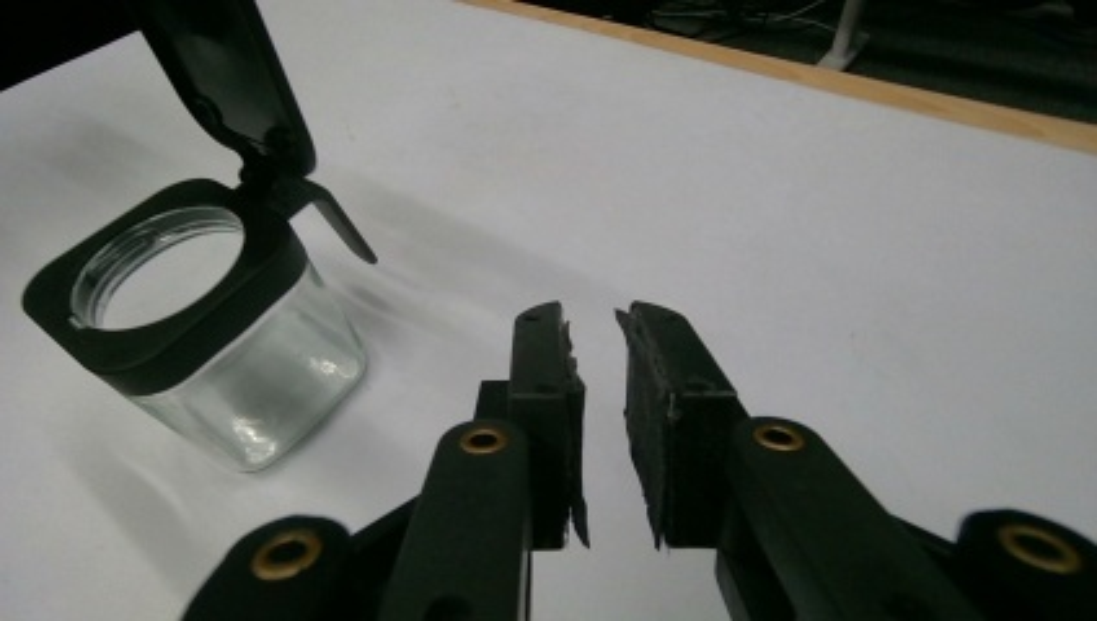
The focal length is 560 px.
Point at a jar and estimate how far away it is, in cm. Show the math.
Position in the image: (205, 342)
Opposite edges: (161, 420), (287, 78)
Size in pixels = √((287 - 161)² + (420 - 78)²) = 364 px
True size ≈ 12.0 cm
Depth = focal length × true size / size in pixels = 560 × 12.0 / 364 = 18.5 cm
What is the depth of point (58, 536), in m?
0.217
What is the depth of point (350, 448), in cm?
22.8
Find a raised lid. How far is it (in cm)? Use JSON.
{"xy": [234, 78], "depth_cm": 18.4}
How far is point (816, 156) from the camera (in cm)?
31.1
